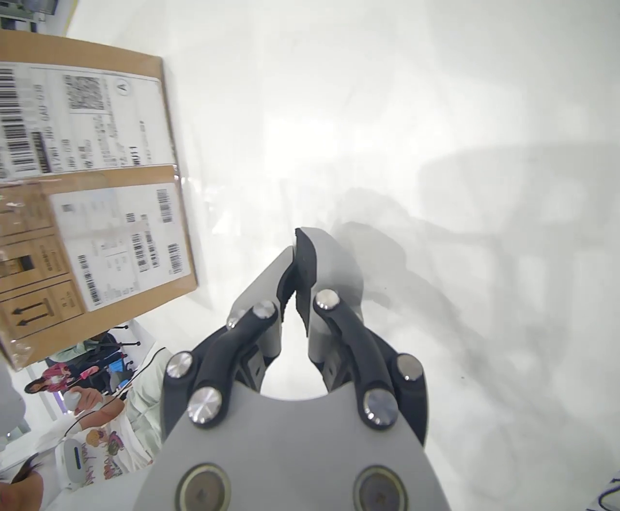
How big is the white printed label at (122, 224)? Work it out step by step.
Physical size ~ 9.7 cm
Opposite edges: (111, 188), (142, 291)
Apparent size = sqrt((142 - 111)**2 + (291 - 188)**2) = 108 px
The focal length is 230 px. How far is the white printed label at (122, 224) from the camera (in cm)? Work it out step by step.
Depth = focal length * physical size / apparent size = 230 * 9.7 / 108 = 20.7 cm
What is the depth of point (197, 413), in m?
0.05
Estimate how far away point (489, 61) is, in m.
0.07
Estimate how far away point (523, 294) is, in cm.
8.7
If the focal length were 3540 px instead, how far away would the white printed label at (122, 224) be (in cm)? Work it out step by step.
Depth = focal length * physical size / apparent size = 3540 * 9.7 / 108 = 317.9 cm
